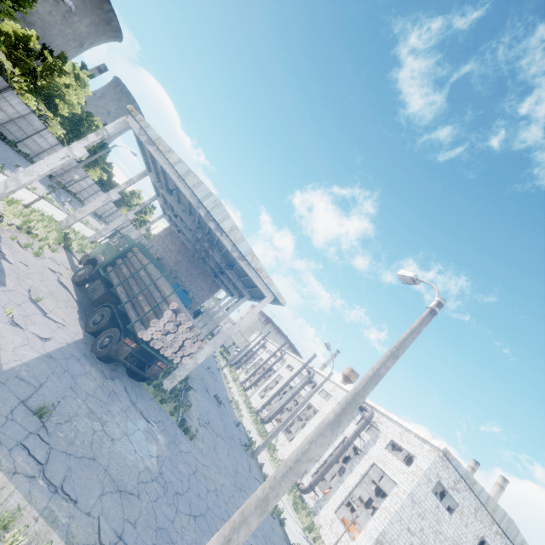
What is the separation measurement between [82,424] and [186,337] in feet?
16.3

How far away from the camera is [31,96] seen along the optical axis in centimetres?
2630

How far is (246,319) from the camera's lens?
16.5 metres

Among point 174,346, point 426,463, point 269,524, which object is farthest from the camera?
point 426,463

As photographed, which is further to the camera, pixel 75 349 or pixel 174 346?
pixel 174 346

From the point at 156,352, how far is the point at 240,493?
8.45 metres

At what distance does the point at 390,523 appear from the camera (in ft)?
63.8

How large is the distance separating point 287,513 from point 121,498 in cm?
1593

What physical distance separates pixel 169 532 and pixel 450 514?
80.4ft

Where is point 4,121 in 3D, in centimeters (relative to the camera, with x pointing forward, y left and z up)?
(2517, 2474, 1396)

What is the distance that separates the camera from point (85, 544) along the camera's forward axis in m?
5.05

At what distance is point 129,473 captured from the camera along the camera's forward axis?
748 centimetres

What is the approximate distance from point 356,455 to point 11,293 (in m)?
53.2

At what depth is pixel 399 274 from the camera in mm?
9398

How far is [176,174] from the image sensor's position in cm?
1589

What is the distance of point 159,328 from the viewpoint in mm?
10797

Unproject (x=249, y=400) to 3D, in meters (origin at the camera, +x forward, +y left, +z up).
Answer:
(45.06, 3.87, -21.19)

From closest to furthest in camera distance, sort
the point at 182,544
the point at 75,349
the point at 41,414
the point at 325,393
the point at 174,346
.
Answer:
1. the point at 41,414
2. the point at 182,544
3. the point at 75,349
4. the point at 174,346
5. the point at 325,393

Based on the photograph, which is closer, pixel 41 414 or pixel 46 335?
pixel 41 414

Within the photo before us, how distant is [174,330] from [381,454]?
2298cm

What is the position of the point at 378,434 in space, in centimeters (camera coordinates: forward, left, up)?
(2573, -1001, -1532)

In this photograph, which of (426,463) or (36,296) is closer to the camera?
(36,296)

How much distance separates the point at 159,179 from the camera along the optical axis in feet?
71.4
